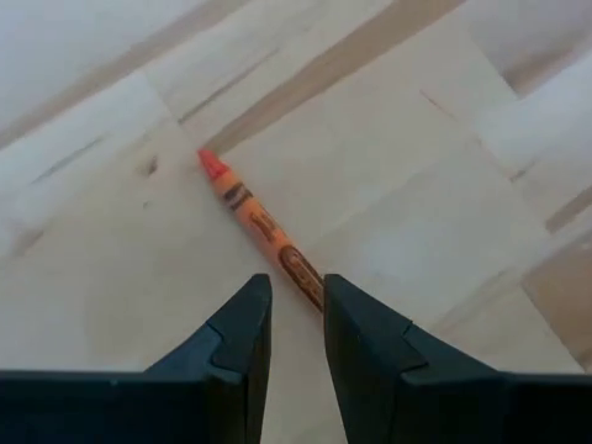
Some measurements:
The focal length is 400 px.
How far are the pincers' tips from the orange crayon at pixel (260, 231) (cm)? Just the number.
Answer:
3.4
